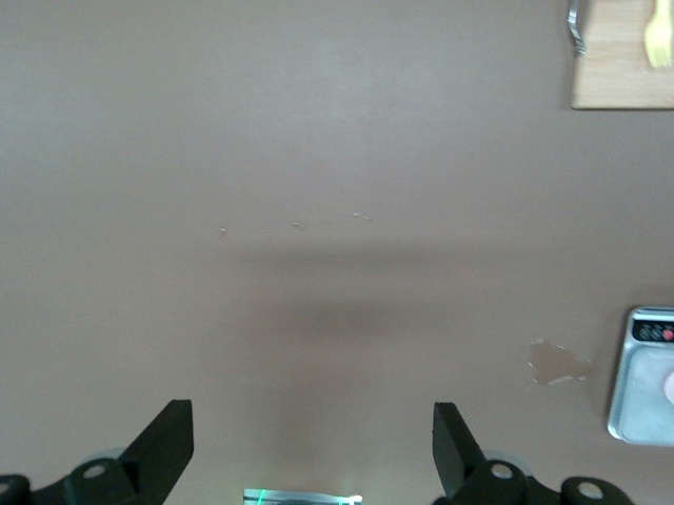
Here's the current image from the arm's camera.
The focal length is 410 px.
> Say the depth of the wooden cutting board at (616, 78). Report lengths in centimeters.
Close to 49.2 cm.
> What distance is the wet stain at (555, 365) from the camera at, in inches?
I'd say 23.1 in.
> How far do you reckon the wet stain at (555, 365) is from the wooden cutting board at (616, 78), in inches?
Straight line: 15.3 in.
